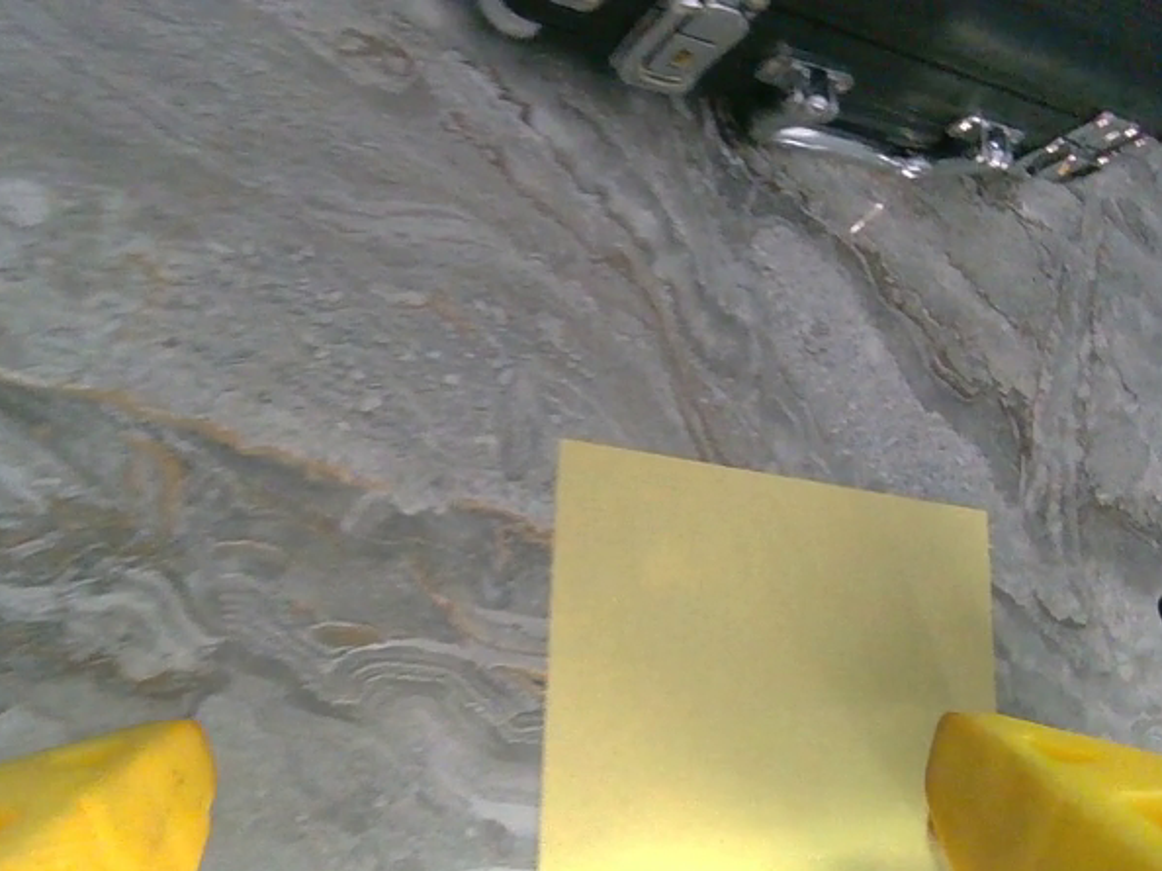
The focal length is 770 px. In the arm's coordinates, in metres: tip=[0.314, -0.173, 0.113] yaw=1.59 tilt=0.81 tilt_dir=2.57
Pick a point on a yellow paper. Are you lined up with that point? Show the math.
Yellow paper: pixel (765, 637)
Where the gripper would land if lowered vertically: (350, 696)
Gap right in the picture ≈ 0.129 m
Gap up in the picture ≈ 0.013 m
Picture right, in the arm's axes = (cos(yaw), sin(yaw)) = (cos(1.59), sin(1.59)) = (-0.019, 1.000)
Picture up, in the arm's axes = (-sin(yaw), cos(yaw)) = (-1.000, -0.019)
Move = gap right × picture right + gap up × picture up = 0.129 × (-0.019, 1.000) + 0.013 × (-1.000, -0.019) = (-0.015, 0.129) m
Goal = tip + move = (0.314, -0.173) + (-0.015, 0.129) = (0.299, -0.044) m
Distance to move = √((-0.015)² + 0.129²) = 0.130 m
Lined up (within 0.02 m)? 0.130 ≥ 0.02, so no
